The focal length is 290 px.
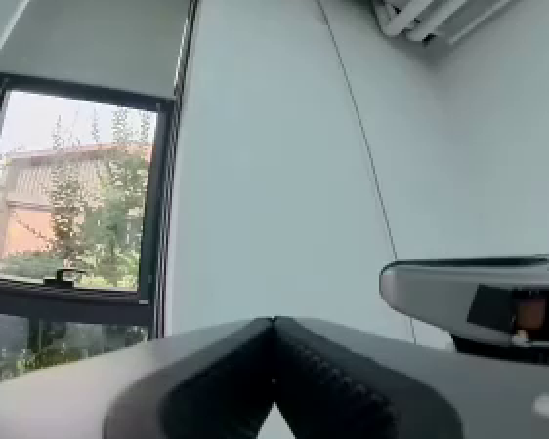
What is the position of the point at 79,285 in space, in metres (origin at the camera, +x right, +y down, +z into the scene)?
(-0.723, 0.266, 0.990)

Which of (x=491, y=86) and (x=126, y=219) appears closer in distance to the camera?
(x=126, y=219)

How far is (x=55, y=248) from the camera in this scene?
0.974 metres

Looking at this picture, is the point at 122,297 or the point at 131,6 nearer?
the point at 122,297

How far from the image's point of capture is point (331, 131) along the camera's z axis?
1.084 metres

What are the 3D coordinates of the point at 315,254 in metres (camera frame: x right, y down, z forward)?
(0.128, 0.112, 0.925)

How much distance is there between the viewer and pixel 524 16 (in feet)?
3.648

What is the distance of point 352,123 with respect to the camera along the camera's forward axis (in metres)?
1.151

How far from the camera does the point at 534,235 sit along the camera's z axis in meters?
1.157

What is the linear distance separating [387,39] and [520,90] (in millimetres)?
817

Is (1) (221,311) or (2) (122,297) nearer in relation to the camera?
(1) (221,311)

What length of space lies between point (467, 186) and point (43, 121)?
6.823 ft

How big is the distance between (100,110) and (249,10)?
2.512 ft

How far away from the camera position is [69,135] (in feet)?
3.301

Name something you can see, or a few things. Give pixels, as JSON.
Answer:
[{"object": "black-framed window", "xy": [55, 239]}]

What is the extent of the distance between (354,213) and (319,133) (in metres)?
0.323

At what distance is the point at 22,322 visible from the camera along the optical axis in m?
0.875

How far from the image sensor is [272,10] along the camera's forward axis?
44.36 inches
